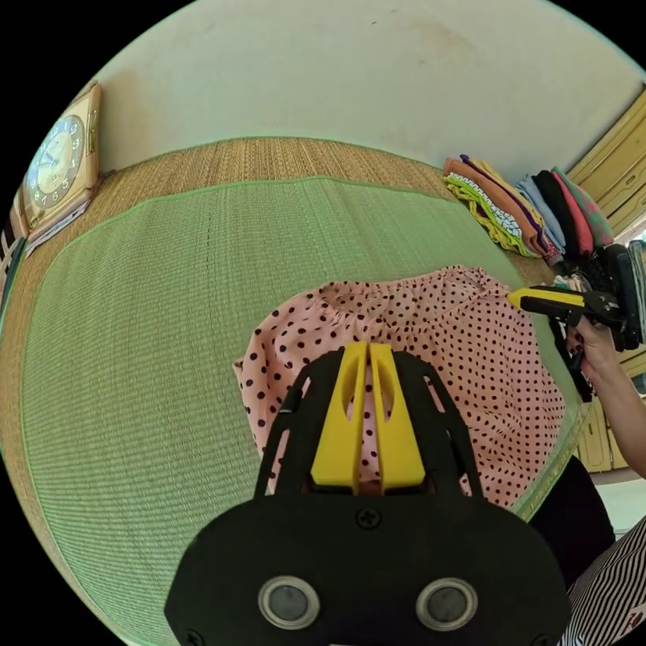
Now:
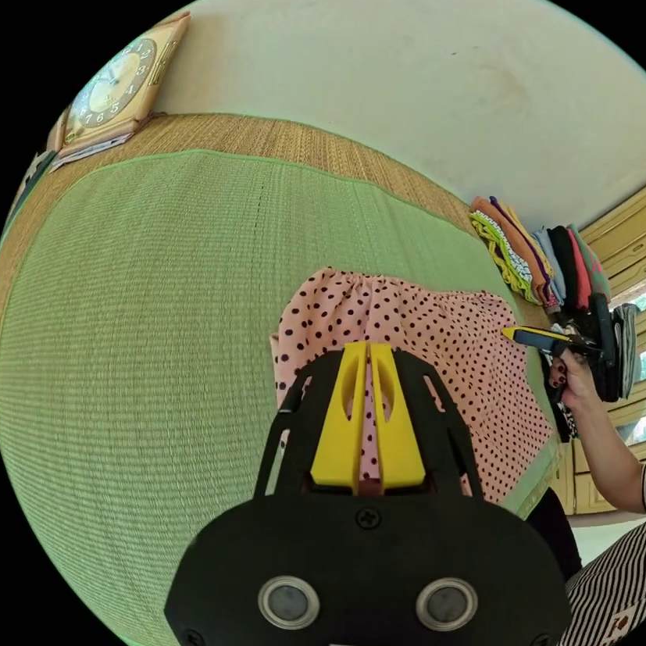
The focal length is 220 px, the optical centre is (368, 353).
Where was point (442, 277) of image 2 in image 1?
[414, 255]
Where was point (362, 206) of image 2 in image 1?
[314, 204]
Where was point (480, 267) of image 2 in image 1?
[462, 233]
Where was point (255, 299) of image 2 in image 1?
[216, 332]
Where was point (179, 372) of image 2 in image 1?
[166, 412]
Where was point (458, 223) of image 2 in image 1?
[431, 191]
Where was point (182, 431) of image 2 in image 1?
[178, 461]
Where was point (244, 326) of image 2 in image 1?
[210, 359]
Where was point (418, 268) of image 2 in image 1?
[383, 252]
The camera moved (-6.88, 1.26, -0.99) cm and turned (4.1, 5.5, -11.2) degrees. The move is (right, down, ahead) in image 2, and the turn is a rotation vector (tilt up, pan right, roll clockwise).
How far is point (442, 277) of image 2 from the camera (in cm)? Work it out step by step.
Same point in image 1: (414, 255)
Lens distortion: too large to triangulate
Estimated depth ≈ 41.1 cm
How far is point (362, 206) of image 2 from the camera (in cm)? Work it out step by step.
Same point in image 1: (314, 204)
Lens distortion: too large to triangulate
Estimated depth ≈ 36.1 cm
